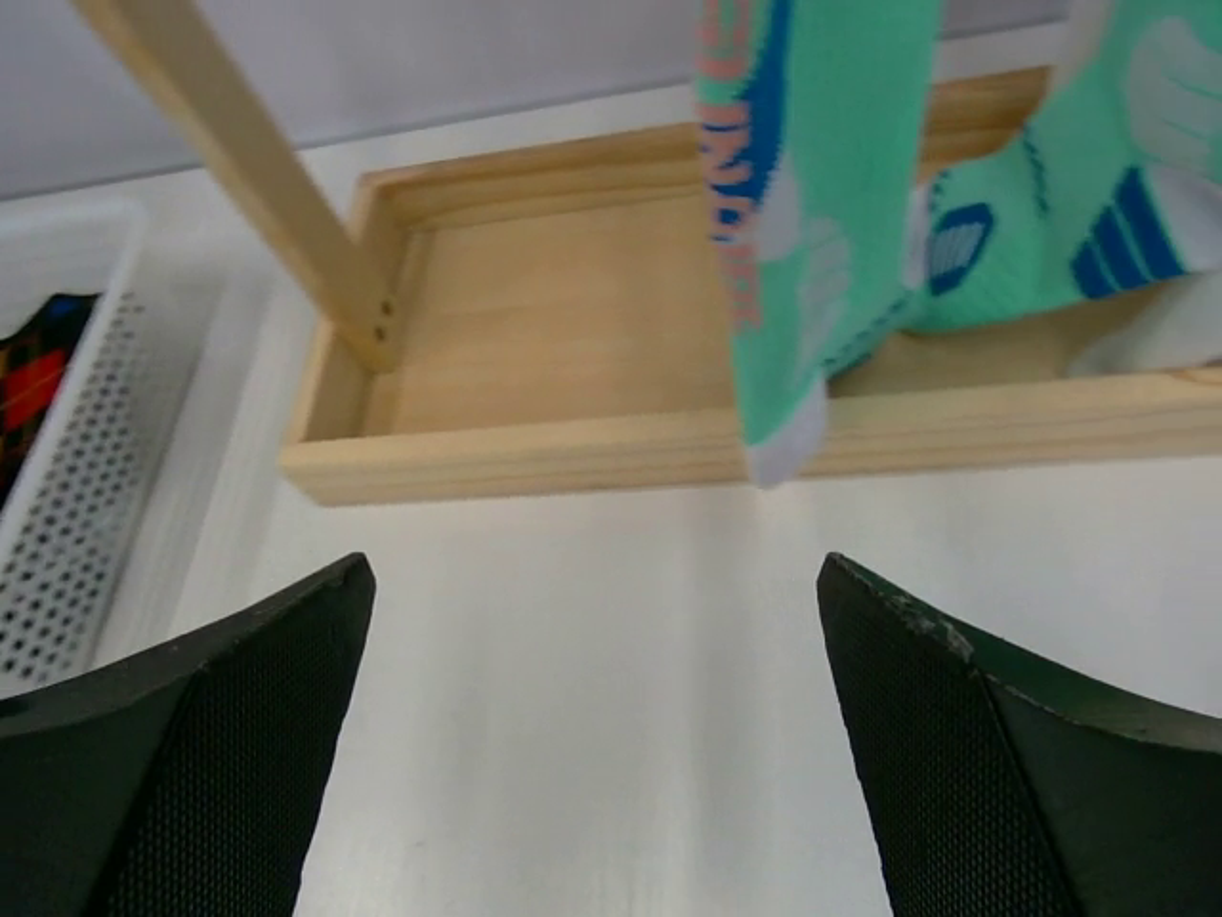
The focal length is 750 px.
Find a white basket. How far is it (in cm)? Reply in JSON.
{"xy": [69, 516], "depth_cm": 41.5}
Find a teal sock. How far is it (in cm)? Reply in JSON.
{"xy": [1100, 201], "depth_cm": 29.5}
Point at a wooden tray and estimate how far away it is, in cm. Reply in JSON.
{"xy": [524, 335], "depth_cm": 47.9}
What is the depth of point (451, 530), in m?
0.425
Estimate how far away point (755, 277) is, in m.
0.193
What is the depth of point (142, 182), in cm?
67.9
